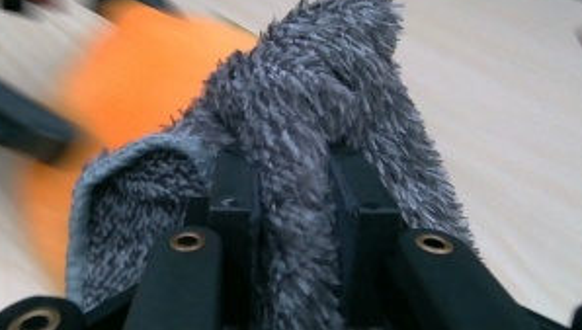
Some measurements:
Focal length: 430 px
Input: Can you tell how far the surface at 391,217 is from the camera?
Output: The surface at 391,217 sits about 7.3 centimeters away.
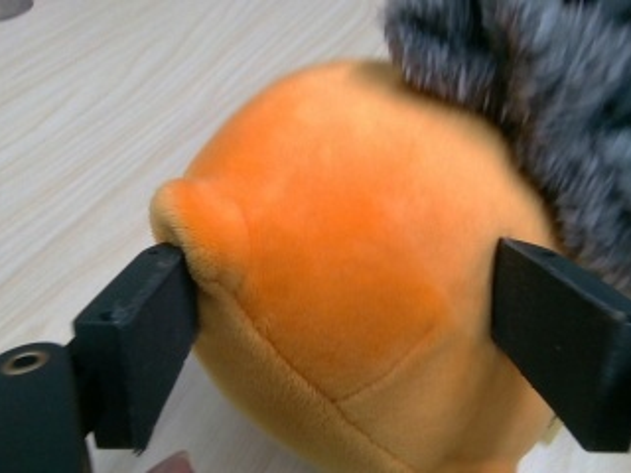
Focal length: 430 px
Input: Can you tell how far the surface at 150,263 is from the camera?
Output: The surface at 150,263 sits about 8.1 centimeters away.
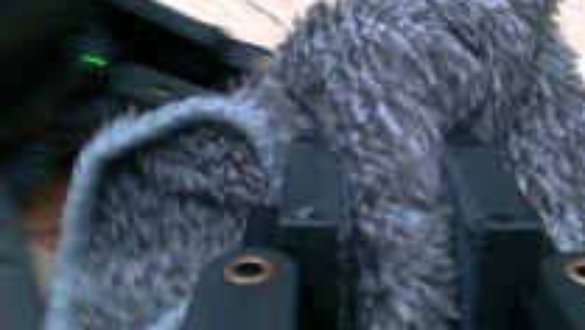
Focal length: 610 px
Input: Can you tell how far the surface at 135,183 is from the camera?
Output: The surface at 135,183 sits about 9.8 centimeters away.
